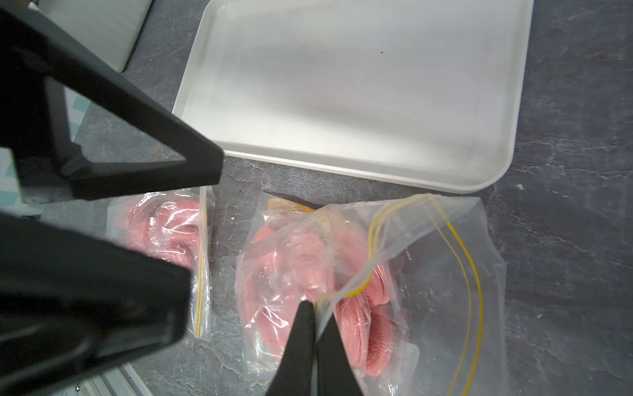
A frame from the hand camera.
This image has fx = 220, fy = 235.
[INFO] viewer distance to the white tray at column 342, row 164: 228mm
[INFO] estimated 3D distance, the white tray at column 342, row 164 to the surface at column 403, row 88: 91mm
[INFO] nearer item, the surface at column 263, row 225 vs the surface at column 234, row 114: The surface at column 263, row 225
